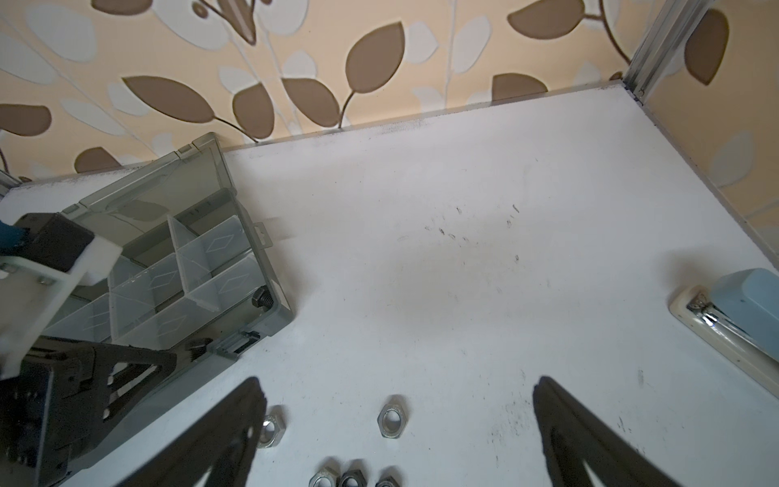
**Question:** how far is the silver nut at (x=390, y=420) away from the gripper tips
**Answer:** About 7.6 inches.

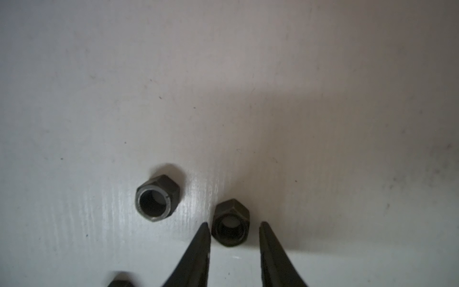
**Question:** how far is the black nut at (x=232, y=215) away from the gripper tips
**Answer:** About 0.5 inches.

